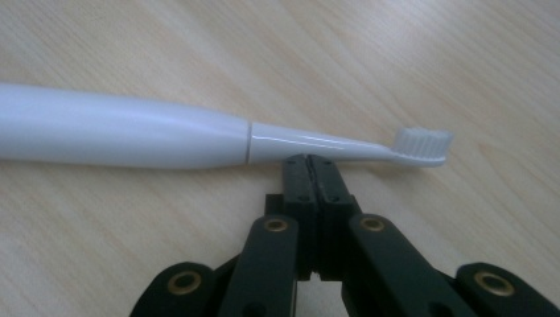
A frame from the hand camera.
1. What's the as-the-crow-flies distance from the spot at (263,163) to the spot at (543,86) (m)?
~0.175 metres
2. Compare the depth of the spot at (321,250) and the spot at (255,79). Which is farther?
the spot at (255,79)
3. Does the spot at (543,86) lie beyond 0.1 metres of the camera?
Yep
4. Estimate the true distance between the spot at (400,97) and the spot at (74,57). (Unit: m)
Straight line: 0.151 metres.
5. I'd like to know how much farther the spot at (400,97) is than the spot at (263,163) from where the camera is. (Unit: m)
0.041 metres behind.
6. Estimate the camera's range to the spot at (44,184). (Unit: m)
It's about 0.104 metres away.
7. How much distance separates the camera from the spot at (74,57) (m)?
Maybe 0.122 metres.
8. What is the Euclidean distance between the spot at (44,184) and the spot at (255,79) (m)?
Just about 0.092 metres.
